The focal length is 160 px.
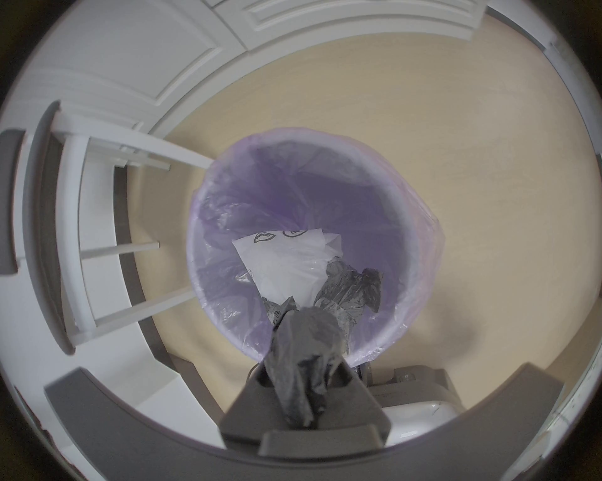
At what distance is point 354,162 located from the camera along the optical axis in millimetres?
111

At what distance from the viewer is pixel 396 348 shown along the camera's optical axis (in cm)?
33.5

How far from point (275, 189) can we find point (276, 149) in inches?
2.10

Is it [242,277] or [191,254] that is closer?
[191,254]

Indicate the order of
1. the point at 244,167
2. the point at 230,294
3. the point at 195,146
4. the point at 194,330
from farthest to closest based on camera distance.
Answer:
the point at 194,330
the point at 195,146
the point at 230,294
the point at 244,167

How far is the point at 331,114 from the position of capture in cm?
32.5

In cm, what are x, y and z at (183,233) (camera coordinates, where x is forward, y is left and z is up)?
(50.1, 41.5, 2.5)

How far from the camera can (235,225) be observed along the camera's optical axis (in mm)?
193

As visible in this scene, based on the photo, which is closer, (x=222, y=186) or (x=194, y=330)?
(x=222, y=186)

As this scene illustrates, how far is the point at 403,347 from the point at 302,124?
61.7cm

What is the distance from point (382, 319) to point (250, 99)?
0.598 metres

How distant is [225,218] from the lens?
0.180 metres

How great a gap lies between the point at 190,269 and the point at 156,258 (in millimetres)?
667

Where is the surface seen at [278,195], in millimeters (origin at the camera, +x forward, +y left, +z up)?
(185, 25, 53)

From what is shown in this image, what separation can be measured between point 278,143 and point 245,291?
0.173m

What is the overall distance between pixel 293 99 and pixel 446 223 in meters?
0.482

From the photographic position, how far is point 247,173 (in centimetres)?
14.9

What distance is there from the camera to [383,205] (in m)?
0.119

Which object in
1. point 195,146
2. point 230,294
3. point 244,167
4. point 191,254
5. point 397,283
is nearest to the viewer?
point 397,283

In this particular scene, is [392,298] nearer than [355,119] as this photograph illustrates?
Yes

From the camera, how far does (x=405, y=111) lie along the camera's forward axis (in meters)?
0.273

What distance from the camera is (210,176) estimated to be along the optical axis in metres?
0.142

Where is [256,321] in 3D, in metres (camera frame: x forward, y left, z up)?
(0.183, 0.054, -0.098)
